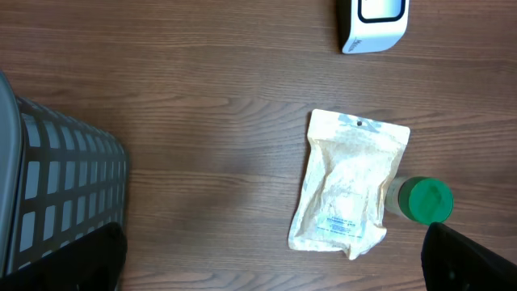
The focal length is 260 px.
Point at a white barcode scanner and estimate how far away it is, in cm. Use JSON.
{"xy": [372, 19], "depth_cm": 38.4}
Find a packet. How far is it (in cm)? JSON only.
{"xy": [358, 145], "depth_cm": 41.9}
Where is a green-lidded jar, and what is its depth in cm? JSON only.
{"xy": [418, 195], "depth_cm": 36.0}
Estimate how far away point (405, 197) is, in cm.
36.6
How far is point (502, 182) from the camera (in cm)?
45.8
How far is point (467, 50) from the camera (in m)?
0.463
